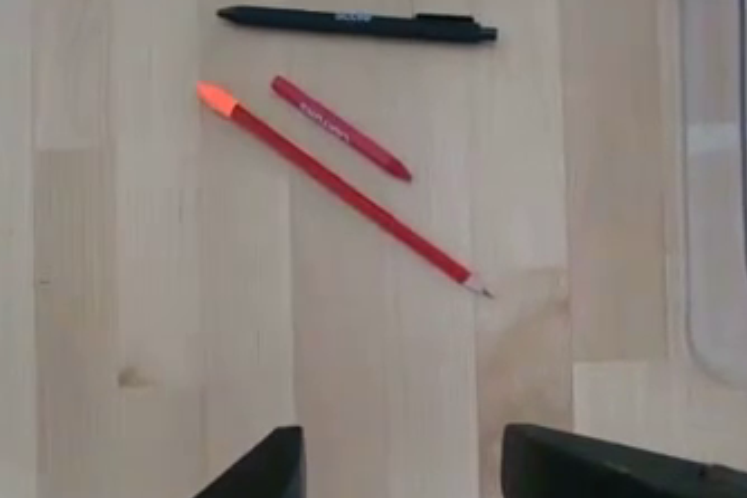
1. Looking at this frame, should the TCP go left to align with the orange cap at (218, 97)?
Yes.
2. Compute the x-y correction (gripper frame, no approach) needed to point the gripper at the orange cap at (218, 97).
It's 0.074 m left and 0.039 m up in the gripper's frame.
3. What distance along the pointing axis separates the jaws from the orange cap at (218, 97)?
Around 0.304 m to go.
